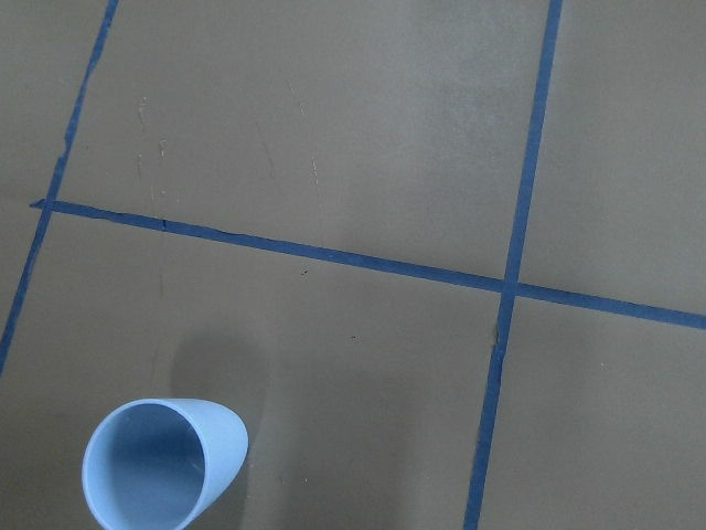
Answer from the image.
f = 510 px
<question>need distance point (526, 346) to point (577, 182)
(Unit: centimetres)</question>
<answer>13.2 centimetres.</answer>
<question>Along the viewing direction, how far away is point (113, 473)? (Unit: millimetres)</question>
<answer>321 millimetres.</answer>
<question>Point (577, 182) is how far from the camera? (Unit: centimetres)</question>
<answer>39.1 centimetres.</answer>
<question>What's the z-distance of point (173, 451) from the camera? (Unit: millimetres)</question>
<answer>379 millimetres.</answer>
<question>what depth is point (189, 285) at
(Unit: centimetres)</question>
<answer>41.7 centimetres.</answer>
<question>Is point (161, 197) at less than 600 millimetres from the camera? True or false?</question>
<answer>True.</answer>
